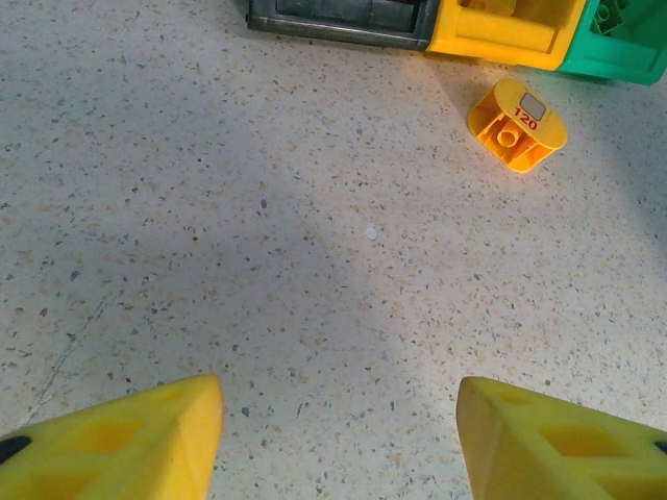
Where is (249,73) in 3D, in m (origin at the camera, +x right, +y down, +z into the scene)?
(-0.052, -0.109, 0.250)

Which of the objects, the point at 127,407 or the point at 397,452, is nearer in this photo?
the point at 127,407

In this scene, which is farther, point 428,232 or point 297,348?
point 428,232

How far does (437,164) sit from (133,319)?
20.5 centimetres

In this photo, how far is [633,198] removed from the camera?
1.093 feet

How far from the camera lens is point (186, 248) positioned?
0.20m

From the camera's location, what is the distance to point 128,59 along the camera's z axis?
0.23 metres

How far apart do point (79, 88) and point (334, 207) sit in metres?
0.15

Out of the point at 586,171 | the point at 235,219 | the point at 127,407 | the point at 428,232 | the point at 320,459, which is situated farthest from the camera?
the point at 586,171

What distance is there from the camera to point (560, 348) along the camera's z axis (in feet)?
0.83

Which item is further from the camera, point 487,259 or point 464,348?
point 487,259

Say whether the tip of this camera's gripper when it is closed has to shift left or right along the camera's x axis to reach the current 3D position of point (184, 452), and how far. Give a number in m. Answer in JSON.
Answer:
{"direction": "left", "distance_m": 0.028}

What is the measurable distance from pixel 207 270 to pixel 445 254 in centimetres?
14.0

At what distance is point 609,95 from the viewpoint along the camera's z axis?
379 mm

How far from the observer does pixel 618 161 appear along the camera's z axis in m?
0.34

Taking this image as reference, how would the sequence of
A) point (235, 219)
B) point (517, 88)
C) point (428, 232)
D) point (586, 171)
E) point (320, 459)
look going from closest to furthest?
point (320, 459), point (235, 219), point (428, 232), point (517, 88), point (586, 171)

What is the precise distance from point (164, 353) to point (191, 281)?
0.04 m

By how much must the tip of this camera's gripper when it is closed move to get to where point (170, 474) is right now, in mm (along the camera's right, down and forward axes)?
(-29, 4, -26)

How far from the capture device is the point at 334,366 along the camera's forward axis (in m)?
0.20

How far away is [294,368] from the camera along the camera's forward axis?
7.68 inches

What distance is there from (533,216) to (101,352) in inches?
10.82

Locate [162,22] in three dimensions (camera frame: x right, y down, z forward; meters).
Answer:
(-0.103, -0.137, 0.242)

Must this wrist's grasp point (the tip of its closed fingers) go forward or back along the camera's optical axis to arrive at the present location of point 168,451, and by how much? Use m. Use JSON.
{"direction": "back", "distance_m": 0.027}

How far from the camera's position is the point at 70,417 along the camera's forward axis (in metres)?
0.07

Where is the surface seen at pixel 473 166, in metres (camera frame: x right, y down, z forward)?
(0.099, -0.059, 0.285)

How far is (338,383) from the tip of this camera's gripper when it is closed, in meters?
0.11

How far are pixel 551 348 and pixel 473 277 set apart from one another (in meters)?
0.07
